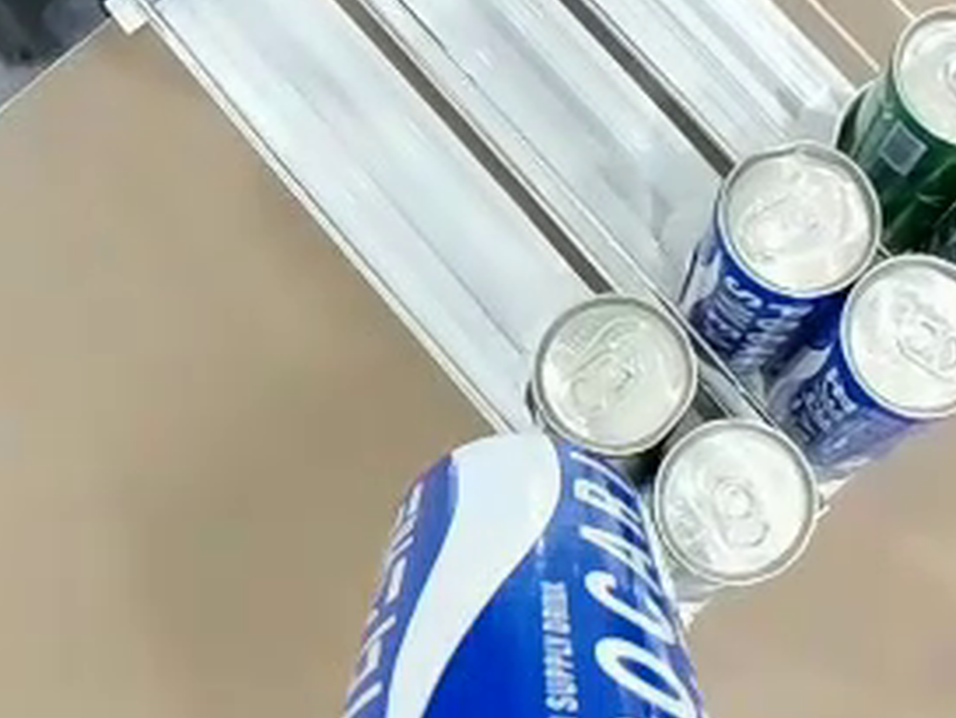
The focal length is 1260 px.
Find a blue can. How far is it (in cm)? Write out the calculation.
Position in the image: (905, 355)
Endpoints: (839, 317), (940, 418)
Size in pixels = √((940 − 839)² + (418 − 317)²) = 143 px
True size ≈ 4.4 cm
Depth = focal length × true size ÷ size in pixels = 1260 × 4.4 ÷ 143 = 38.8 cm
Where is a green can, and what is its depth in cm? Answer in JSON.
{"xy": [954, 103], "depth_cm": 39.0}
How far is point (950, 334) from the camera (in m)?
0.378
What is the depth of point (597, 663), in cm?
13.5
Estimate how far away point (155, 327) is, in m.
0.527
